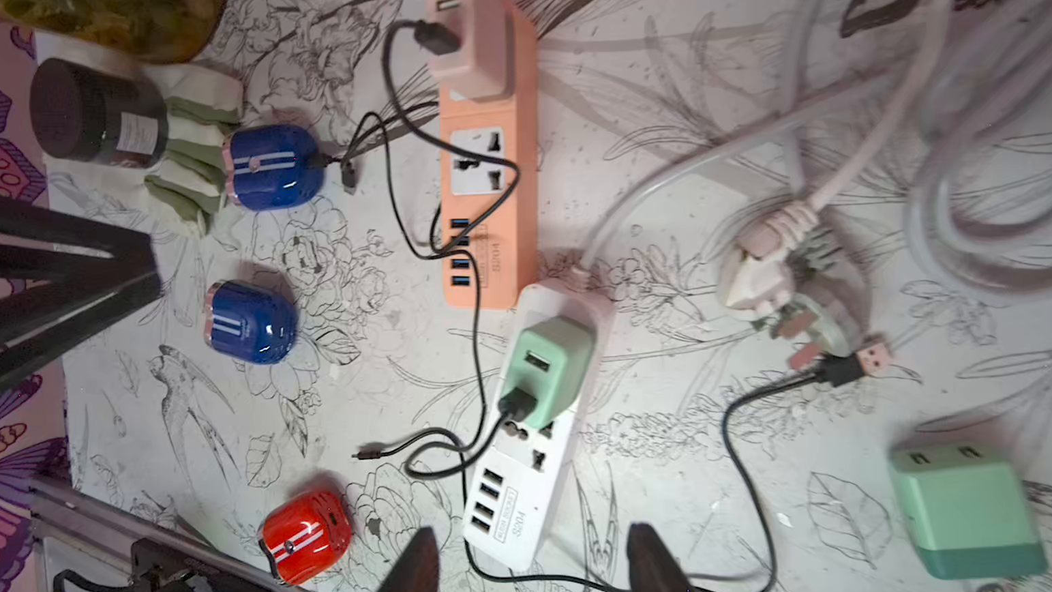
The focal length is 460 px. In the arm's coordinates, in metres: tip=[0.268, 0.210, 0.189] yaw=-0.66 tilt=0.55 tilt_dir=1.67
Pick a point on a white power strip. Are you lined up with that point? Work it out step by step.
White power strip: pixel (523, 463)
Spot straight below the gripper: (659, 366)
Offset right in the picture ≈ -0.070 m
Offset up in the picture ≈ -0.053 m
Picture right, in the arm's axes = (cos(yaw), sin(yaw)) = (cos(-0.66), sin(-0.66)) = (0.790, -0.613)
Picture up, in the arm's axes = (-sin(yaw), cos(yaw)) = (0.613, 0.790)
Move = offset right * picture right + offset up * picture up = -0.070 * (0.790, -0.613) + (-0.053) * (0.613, 0.790) = (-0.088, 0.001) m
New position = tip + move = (0.268, 0.210) + (-0.088, 0.001) = (0.180, 0.211) m
Length of the move = sqrt((-0.088)^2 + 0.001^2) = 0.088 m
Lined up (within 0.02 m)? 0.088 >= 0.02, so no
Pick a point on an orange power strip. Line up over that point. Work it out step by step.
Orange power strip: pixel (478, 125)
Spot straight below the gripper: (659, 366)
Offset right in the picture ≈ -0.097 m
Offset up in the picture ≈ 0.126 m
Picture right, in the arm's axes = (cos(yaw), sin(yaw)) = (cos(-0.66), sin(-0.66)) = (0.790, -0.613)
Picture up, in the arm's axes = (-sin(yaw), cos(yaw)) = (0.613, 0.790)
Move = offset right * picture right + offset up * picture up = -0.097 * (0.790, -0.613) + 0.126 * (0.613, 0.790) = (0.001, 0.159) m
New position = tip + move = (0.268, 0.210) + (0.001, 0.159) = (0.269, 0.369) m
Length of the move = sqrt(0.001^2 + 0.159^2) = 0.159 m
Lined up before moving (within 0.02 m)? 0.159 >= 0.02, so no
